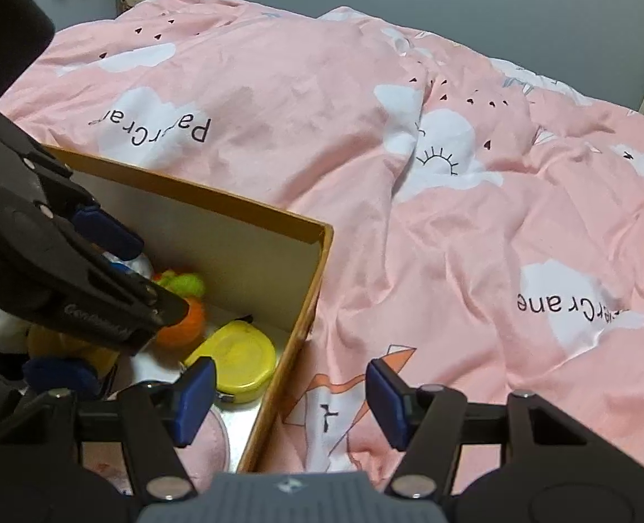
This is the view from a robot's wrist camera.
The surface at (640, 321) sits 30.6 cm from the camera.
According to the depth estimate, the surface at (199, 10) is 76.6 cm from the camera.
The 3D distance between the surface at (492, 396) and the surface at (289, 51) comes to 40.8 cm.
